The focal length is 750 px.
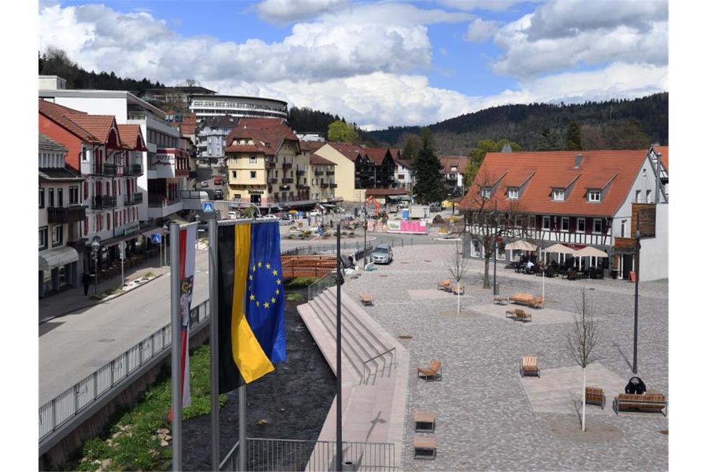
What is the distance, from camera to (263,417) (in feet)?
77.2

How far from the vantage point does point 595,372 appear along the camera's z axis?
2600cm

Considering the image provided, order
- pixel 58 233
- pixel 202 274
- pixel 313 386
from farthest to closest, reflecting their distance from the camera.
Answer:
pixel 202 274, pixel 58 233, pixel 313 386

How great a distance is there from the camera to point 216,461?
13.9 meters

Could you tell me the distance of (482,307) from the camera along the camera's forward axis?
3825 centimetres

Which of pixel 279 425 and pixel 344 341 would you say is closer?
pixel 279 425

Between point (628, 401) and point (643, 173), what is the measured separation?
110ft

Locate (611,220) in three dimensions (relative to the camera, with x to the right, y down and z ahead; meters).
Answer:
(16.95, -1.04, 49.06)

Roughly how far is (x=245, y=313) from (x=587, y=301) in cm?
2985

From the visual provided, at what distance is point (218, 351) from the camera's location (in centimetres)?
1360

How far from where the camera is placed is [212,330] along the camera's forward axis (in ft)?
43.7

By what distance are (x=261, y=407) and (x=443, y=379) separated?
6.11 metres

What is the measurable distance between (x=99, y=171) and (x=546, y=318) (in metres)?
29.0

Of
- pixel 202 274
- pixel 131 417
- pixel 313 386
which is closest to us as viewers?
pixel 131 417

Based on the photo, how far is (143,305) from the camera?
37.2m

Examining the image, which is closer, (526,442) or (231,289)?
(231,289)

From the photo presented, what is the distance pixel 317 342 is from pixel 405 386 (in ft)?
28.7

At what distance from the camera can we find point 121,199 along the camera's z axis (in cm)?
5206

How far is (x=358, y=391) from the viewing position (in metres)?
24.2

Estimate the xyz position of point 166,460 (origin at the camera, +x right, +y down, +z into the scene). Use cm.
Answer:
(-496, 595, 1975)

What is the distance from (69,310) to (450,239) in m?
46.7

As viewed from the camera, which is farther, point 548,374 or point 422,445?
point 548,374

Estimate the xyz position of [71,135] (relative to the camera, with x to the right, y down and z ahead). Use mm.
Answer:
(-16525, -5859, 43531)
